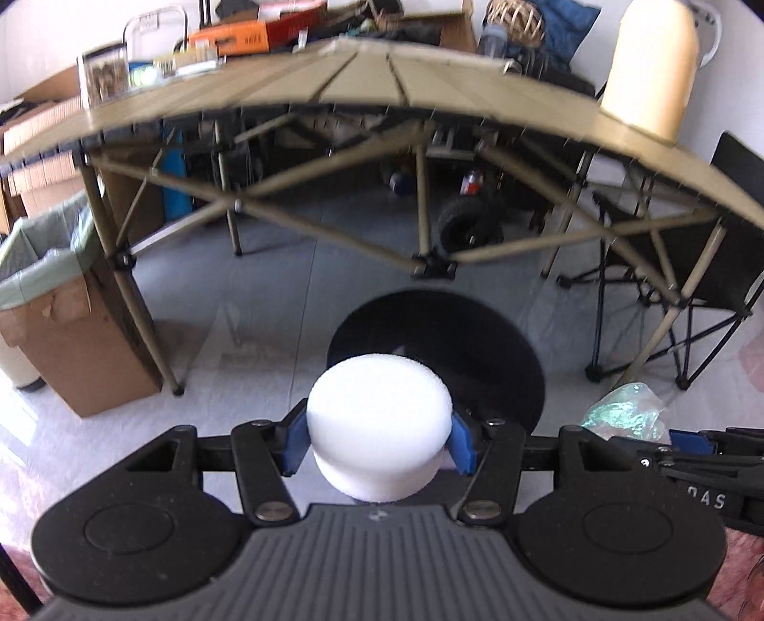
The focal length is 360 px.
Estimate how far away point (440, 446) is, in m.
0.118
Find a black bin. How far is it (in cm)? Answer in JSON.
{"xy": [492, 344], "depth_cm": 41.7}
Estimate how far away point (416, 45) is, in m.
0.588
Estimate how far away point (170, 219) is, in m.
0.990
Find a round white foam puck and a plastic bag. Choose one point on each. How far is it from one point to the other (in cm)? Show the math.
Round white foam puck: pixel (379, 421), depth ≈ 11.9 cm
Plastic bag: pixel (626, 416), depth ≈ 16.9 cm
Gap across the image ≈ 14.7 cm
Depth gap = 16.9 - 11.9 = 5.0 cm
Straight-line distance = √(gap across the image² + depth gap²) = √(14.7² + 5.0²) = 15.5 cm
